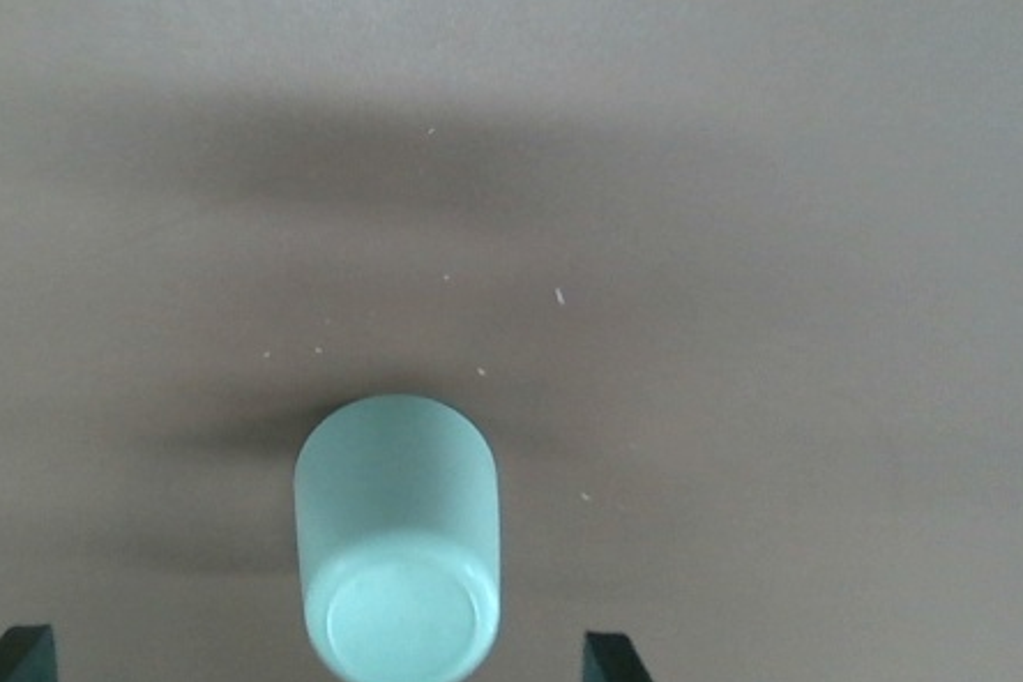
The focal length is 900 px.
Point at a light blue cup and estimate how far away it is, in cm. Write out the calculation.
Location: (395, 473)
Endpoints: (300, 547), (498, 547)
Span in pixels = 498 − 300 = 198 px
Actual span ≈ 6.1 cm
Distance = focal length × actual span / span in pixels = 900 × 6.1 / 198 = 27.7 cm
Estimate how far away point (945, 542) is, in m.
0.35
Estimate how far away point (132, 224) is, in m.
0.30
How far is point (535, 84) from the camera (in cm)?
28.9
